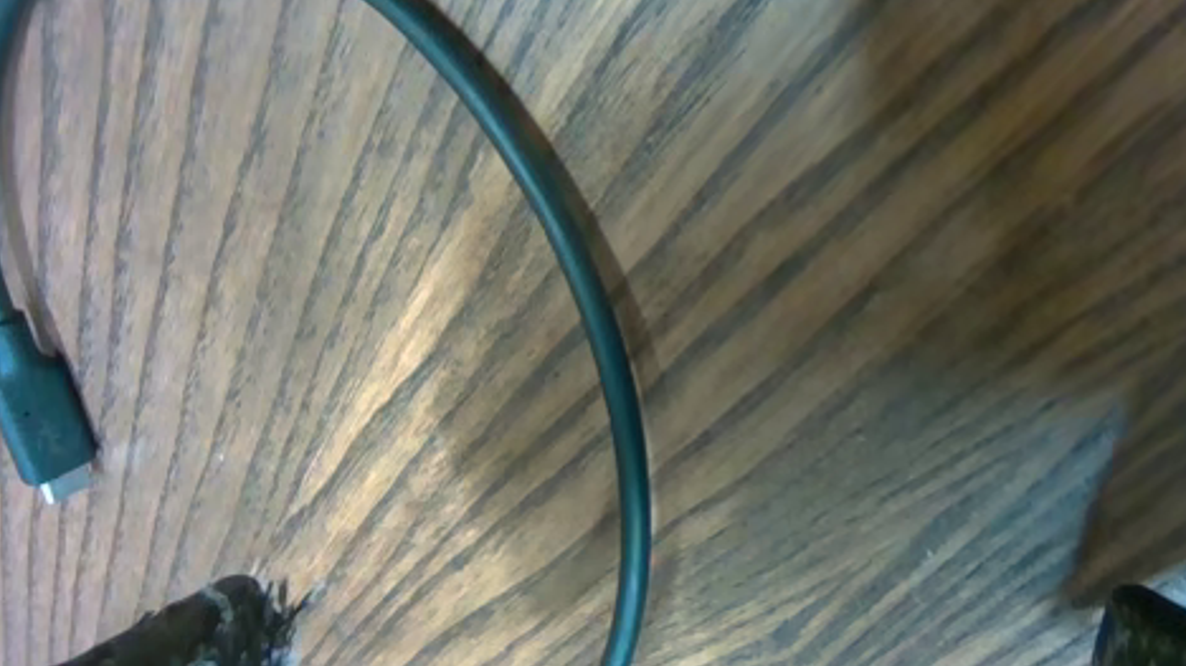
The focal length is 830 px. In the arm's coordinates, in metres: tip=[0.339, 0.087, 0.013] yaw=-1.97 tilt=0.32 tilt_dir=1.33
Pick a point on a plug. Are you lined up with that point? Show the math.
Plug: pixel (36, 419)
Going straight down, the gripper lands at: (750, 503)
Gap right in the picture ≈ -0.138 m
Gap up in the picture ≈ -0.013 m (as if seen from straight overhead; perspective puts the point's pixel above the landing spot)
Picture right, in the arm's axes = (cos(yaw), sin(yaw)) = (cos(-1.97), sin(-1.97)) = (-0.389, -0.921)
Picture up, in the arm's axes = (-sin(yaw), cos(yaw)) = (0.921, -0.389)
Move = gap right × picture right + gap up × picture up = -0.138 × (-0.389, -0.921) + (-0.013) × (0.921, -0.389) = (0.042, 0.132) m
New position = tip + move = (0.339, 0.087) + (0.042, 0.132) = (0.381, 0.219) m
Distance to move = √(0.042² + 0.132²) = 0.139 m
Lined up (within 0.02 m)? 0.139 ≥ 0.02, so no
